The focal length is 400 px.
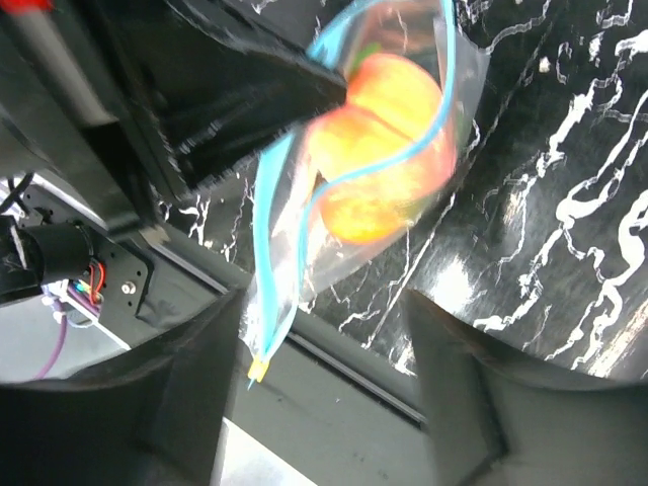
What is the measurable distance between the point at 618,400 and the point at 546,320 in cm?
28.7

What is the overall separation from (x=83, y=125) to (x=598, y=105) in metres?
0.30

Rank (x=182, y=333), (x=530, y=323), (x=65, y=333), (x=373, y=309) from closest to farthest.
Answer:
(x=182, y=333)
(x=530, y=323)
(x=373, y=309)
(x=65, y=333)

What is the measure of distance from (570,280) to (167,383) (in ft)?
0.96

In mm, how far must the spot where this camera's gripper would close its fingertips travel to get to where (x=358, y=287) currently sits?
198

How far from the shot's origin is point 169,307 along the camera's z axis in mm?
424

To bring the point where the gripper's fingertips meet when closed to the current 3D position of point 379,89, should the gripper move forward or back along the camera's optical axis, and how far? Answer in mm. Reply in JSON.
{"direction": "forward", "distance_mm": 22}

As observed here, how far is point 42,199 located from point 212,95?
1.449 feet

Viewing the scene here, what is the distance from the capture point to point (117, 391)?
60 mm

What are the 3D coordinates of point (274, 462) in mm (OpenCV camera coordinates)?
(-55, 222, 407)

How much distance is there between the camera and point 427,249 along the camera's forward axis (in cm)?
31.7

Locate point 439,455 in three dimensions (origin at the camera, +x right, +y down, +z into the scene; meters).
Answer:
(0.030, 0.056, 0.105)

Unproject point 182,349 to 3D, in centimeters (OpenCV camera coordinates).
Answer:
(-3.3, 2.3, 8.9)

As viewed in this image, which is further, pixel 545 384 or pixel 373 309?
pixel 373 309

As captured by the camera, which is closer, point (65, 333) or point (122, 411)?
point (122, 411)

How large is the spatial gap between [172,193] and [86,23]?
60 millimetres

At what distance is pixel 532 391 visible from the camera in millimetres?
58

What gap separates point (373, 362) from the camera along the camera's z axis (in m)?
0.35

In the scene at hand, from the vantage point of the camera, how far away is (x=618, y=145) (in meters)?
0.26

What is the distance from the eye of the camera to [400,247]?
0.33 meters

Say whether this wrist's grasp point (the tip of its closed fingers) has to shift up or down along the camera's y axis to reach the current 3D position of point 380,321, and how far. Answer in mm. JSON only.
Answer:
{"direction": "down", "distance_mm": 45}

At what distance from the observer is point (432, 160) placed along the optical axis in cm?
17.9

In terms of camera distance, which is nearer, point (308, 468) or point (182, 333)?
point (182, 333)

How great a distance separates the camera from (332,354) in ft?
1.21

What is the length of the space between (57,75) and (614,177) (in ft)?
1.01

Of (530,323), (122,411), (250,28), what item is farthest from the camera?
(530,323)

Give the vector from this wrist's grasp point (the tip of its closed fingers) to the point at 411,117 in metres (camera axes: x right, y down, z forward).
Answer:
(0.039, -0.076, 0.025)
